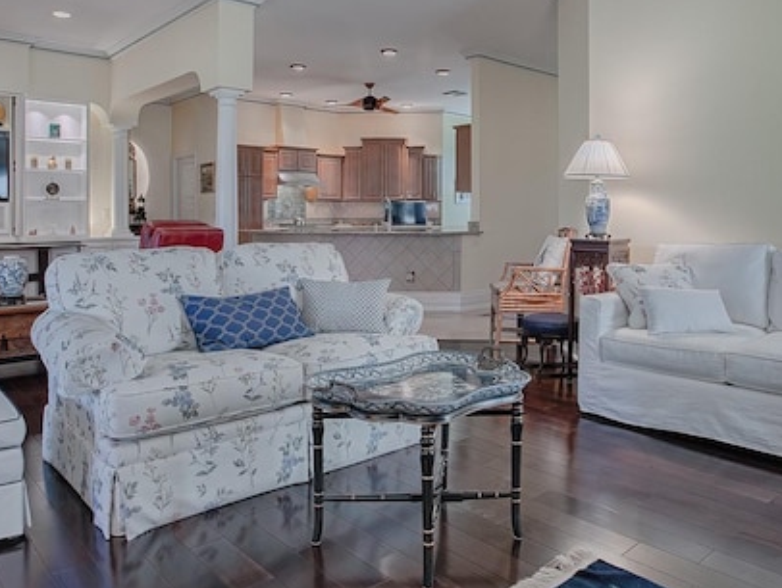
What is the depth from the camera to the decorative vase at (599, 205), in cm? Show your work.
Opposite edges: (597, 179), (597, 238)
Real size across the view: about 37.4 cm
Apparent size = 238 - 179 = 59 px
Focal length: about 650 px
Depth = focal length * real size / apparent size = 650 * 37.4 / 59 = 412.0 cm
